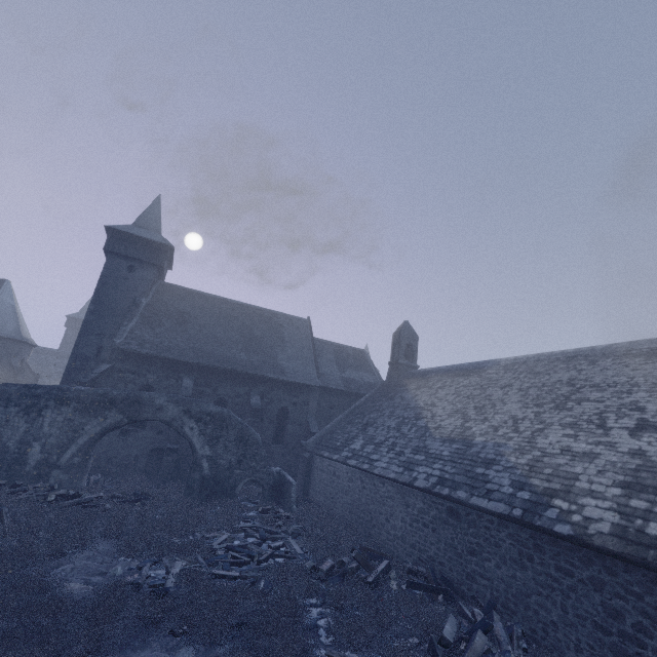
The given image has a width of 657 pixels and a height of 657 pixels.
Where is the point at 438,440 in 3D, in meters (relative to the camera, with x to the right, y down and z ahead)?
(4.57, 4.66, 13.61)

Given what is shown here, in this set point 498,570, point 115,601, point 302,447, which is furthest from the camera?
point 302,447

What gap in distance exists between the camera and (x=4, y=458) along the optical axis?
533 inches

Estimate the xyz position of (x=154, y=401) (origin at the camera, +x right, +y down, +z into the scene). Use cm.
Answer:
(-843, 356, 1591)

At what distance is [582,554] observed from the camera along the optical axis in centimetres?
715

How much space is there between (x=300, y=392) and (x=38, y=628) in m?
18.1

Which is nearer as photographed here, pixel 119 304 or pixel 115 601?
pixel 115 601

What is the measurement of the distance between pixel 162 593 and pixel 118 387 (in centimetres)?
1443

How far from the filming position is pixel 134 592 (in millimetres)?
7902

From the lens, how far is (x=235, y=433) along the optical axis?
16906 mm

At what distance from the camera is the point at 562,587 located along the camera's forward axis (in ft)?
24.1

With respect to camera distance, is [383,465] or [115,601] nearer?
[115,601]

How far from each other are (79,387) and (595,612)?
19494 millimetres

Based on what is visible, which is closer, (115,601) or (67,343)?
(115,601)

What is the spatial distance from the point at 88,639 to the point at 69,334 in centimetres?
5837

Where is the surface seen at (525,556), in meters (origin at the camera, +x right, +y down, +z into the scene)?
(4.89, 5.68, 8.17)

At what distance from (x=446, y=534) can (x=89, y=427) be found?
50.2ft

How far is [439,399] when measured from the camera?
17000 mm

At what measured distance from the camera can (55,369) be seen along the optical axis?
128 ft

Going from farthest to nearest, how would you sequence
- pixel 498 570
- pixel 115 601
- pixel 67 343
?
pixel 67 343
pixel 498 570
pixel 115 601

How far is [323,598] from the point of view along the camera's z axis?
27.5 ft

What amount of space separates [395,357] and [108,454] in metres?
19.3

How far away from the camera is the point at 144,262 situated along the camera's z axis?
76.7 feet
